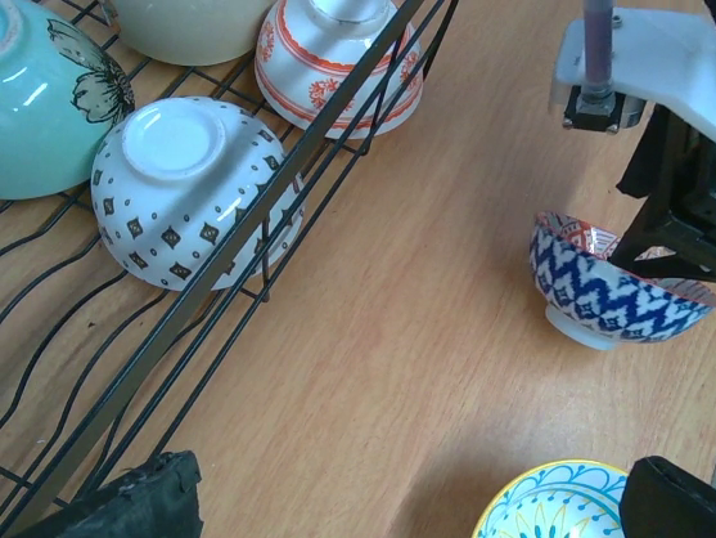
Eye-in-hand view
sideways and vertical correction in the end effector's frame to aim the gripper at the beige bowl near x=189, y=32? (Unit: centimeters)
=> Left by 14cm and up by 9cm.
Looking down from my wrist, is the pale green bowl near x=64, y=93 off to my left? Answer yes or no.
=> Yes.
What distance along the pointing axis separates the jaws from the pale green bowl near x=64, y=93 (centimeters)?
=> 21cm.
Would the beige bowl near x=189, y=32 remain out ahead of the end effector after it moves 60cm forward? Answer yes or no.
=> No.
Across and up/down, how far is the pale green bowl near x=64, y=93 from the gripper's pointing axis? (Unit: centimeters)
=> Left by 19cm and up by 6cm.
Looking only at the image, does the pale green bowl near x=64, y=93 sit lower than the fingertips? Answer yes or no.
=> No.
